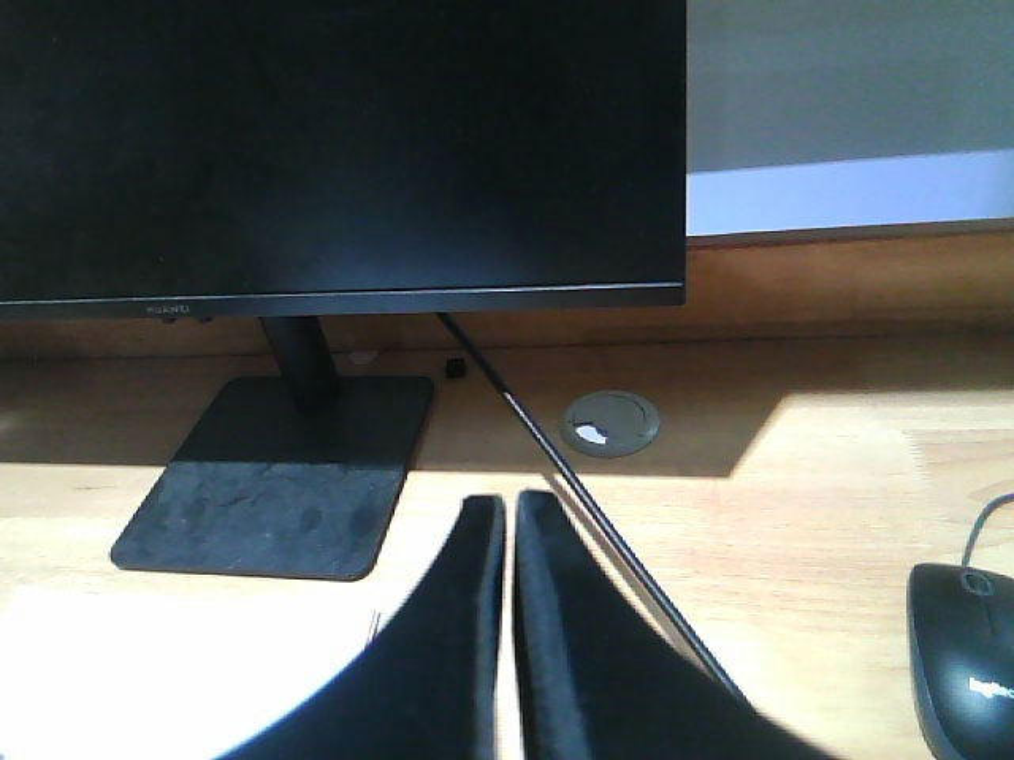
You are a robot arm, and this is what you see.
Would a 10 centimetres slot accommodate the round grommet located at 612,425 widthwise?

yes

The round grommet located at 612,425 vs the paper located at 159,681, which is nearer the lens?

the paper

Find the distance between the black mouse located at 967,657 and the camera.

~34.3 centimetres

